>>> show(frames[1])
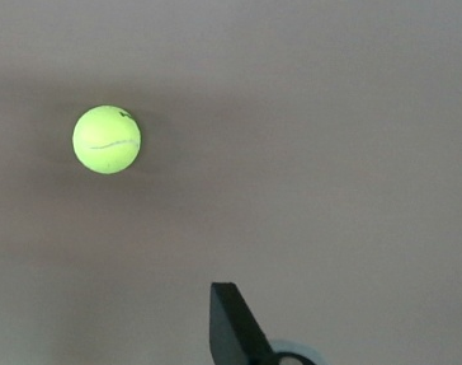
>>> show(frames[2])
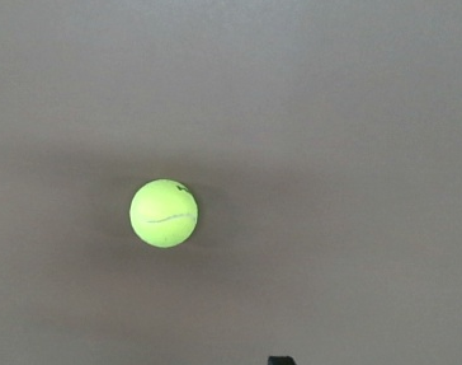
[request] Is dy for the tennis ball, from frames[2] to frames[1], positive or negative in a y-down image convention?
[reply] negative
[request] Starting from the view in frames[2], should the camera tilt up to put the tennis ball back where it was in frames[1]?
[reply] no
